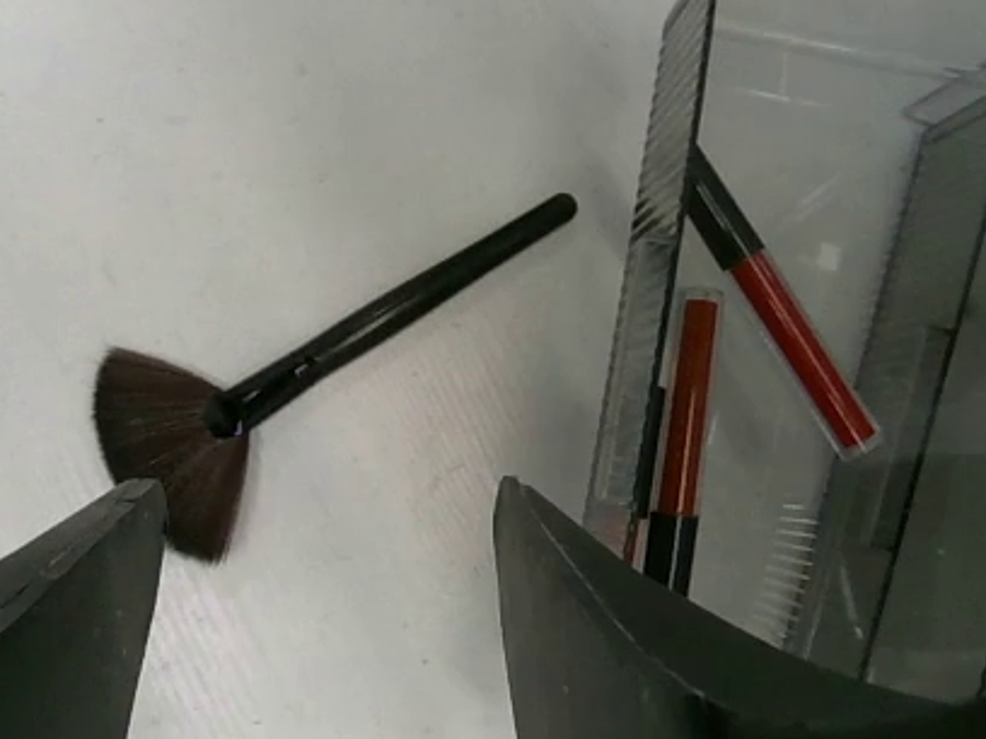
Query: How far is the red tube at (796, 344) laterally from where the fingertips are, in cm? Roughly is fine. Count right as positive.
Result: +13
Query: Would the gripper still be short of the red tube at (796, 344) after advancing 5 cm in the direction it points? Reply YES or NO.
Result: YES.
